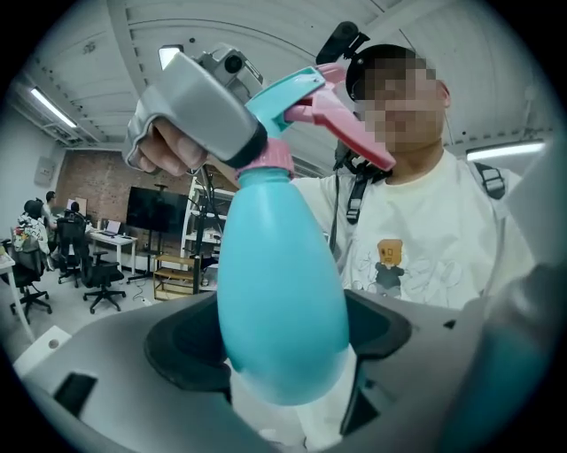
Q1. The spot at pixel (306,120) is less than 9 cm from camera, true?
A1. Yep

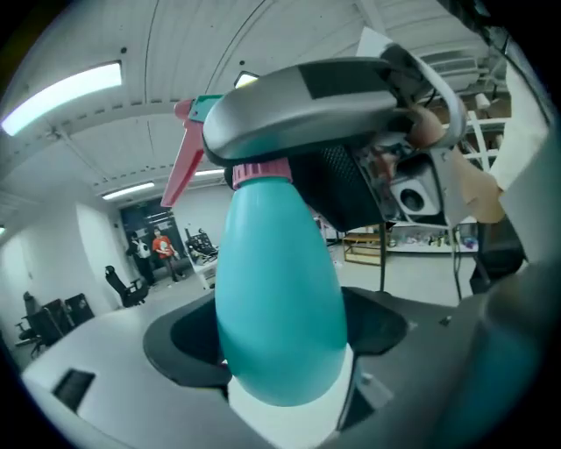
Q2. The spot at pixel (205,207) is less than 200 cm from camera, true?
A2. Nope

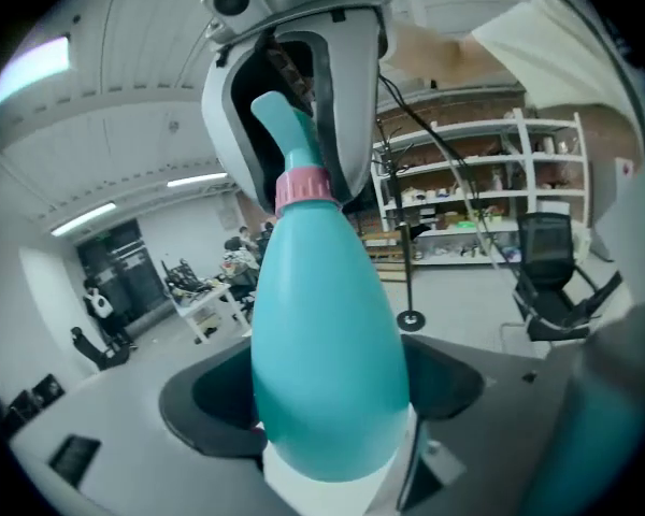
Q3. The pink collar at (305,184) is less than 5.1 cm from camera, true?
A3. Nope

